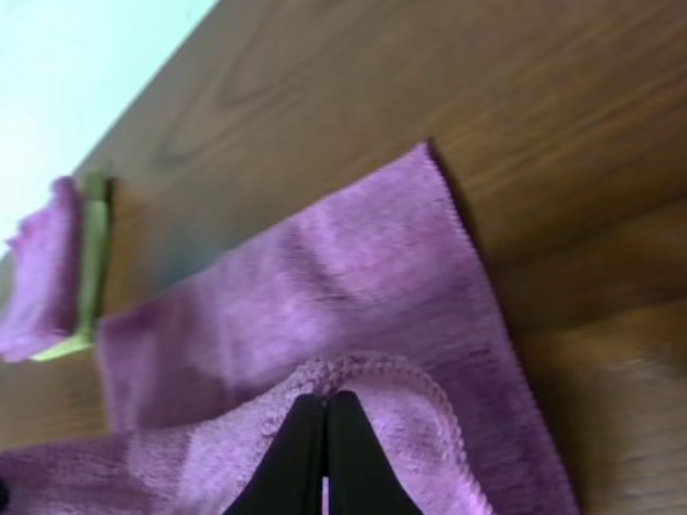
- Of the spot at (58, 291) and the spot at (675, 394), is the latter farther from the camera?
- Nope
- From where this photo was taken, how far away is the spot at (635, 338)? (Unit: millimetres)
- Roughly 147 mm
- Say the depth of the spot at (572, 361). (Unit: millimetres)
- Roughly 157 mm
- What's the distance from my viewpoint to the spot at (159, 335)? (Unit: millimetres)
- Roughly 324 mm
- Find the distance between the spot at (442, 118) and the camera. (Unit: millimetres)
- Roughly 211 mm
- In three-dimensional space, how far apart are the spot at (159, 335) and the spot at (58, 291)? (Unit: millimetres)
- Roughly 143 mm
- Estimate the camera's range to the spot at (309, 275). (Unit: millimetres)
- Roughly 238 mm
